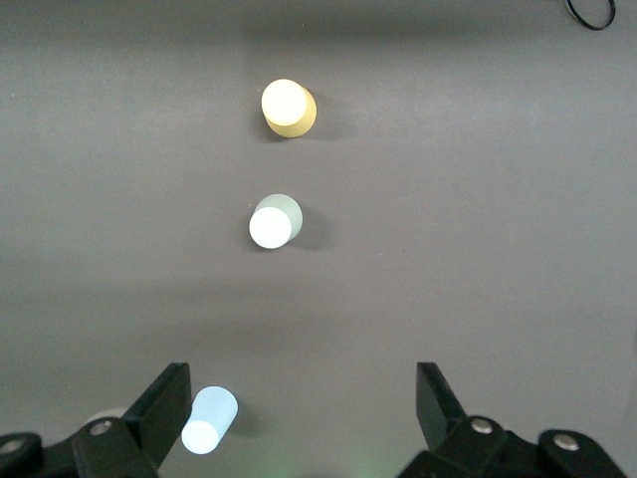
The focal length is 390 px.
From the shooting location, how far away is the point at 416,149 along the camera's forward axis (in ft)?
1.871

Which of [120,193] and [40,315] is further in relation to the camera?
[40,315]

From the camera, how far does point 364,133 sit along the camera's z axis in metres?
0.568

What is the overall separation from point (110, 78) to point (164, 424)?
1.925 ft

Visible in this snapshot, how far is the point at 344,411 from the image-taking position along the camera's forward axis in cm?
65.9

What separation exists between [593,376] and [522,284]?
8.22 inches

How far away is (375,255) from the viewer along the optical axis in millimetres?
603

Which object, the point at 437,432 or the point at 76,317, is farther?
the point at 76,317

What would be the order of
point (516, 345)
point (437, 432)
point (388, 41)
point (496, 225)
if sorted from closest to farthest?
point (437, 432), point (388, 41), point (496, 225), point (516, 345)

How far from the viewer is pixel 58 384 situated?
0.663 m

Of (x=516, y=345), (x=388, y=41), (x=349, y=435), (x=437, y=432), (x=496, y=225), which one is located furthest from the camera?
(x=349, y=435)

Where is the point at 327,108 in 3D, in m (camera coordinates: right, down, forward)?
(0.010, -0.194, 0.562)

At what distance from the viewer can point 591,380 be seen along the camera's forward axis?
63.5cm

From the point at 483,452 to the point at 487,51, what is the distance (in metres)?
0.584

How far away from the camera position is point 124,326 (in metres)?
0.638

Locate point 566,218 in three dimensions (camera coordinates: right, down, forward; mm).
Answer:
(375, -34, 584)

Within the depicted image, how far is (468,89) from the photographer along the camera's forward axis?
0.552 m

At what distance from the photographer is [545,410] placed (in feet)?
2.125

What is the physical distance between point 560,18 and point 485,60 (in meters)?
0.114

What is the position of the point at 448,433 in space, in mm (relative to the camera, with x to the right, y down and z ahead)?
(37, 56, 111)

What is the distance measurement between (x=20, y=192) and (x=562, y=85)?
0.834 m

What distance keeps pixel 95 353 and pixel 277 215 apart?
0.424 metres

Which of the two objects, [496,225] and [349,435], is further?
[349,435]
